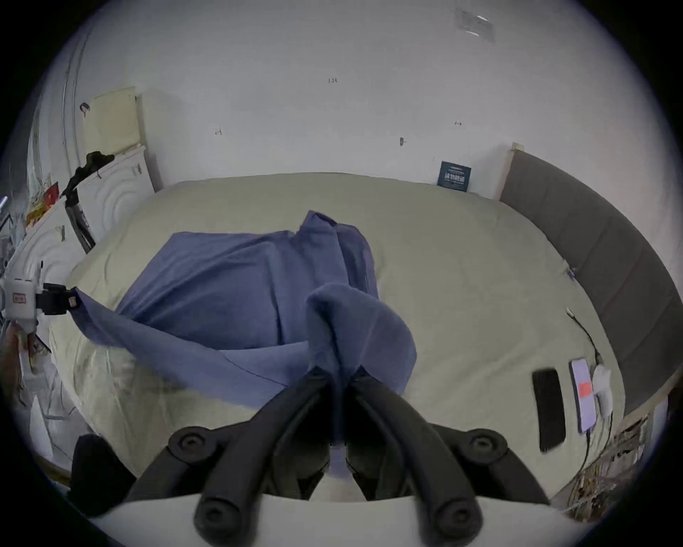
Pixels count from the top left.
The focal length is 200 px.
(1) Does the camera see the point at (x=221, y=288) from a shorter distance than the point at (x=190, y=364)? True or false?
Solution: false
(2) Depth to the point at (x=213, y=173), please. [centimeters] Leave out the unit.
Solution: 97.0
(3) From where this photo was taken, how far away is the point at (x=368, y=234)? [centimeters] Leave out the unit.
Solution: 47.9
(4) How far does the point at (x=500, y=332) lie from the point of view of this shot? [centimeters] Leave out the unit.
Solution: 27.8
